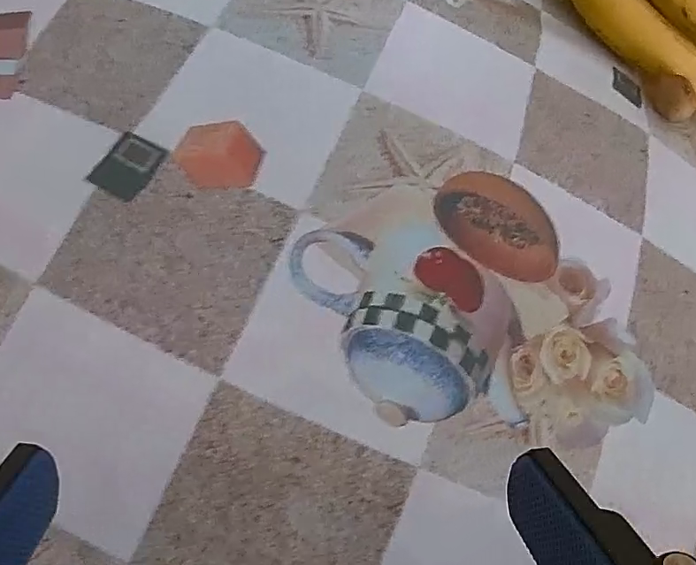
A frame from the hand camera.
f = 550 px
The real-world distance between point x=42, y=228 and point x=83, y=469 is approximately 8 cm.
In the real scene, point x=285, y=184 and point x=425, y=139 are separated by 6 cm, point to point.
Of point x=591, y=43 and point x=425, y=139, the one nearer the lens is point x=425, y=139.
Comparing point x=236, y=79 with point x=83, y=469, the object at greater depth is point x=236, y=79.
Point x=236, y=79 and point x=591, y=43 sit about 19 cm from each other.
